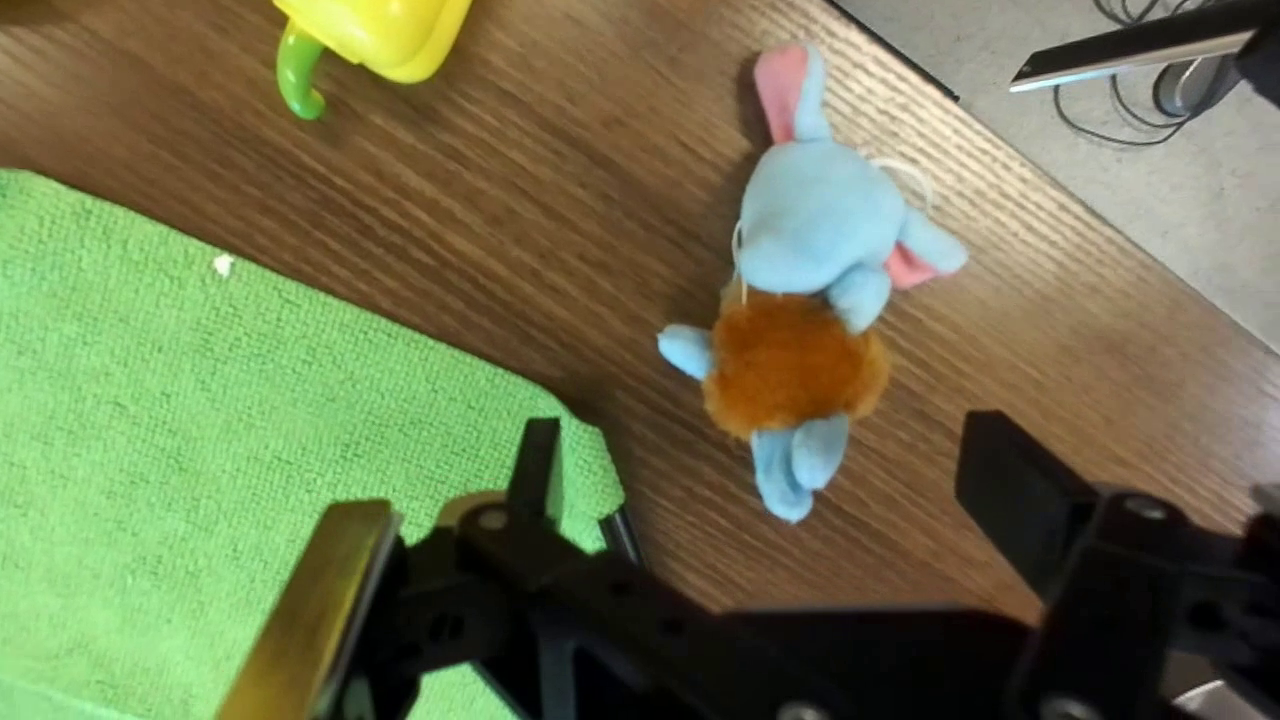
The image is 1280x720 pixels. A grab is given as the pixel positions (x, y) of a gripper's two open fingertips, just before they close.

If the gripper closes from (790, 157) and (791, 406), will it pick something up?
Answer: No

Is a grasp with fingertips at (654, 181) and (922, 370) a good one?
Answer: Yes

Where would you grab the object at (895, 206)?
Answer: [[672, 229], [890, 389]]

